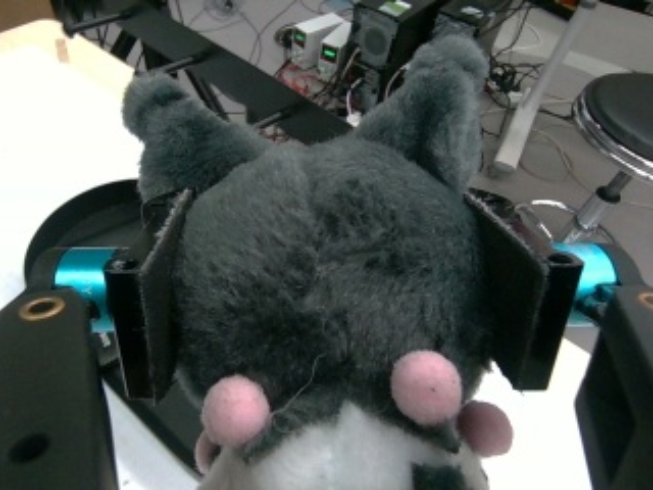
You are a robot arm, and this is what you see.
Input: Which is farther from the spot the photo was taken from, the grey plush toy @ column 325, row 254 or point column 74, row 352?
Output: the grey plush toy @ column 325, row 254
Input: Figure out whether point column 229, row 150 or point column 370, row 288 is nearer the camera.
Output: point column 370, row 288
Input: I want to know how far point column 594, row 446 is from the camera.
Output: 3.0 inches
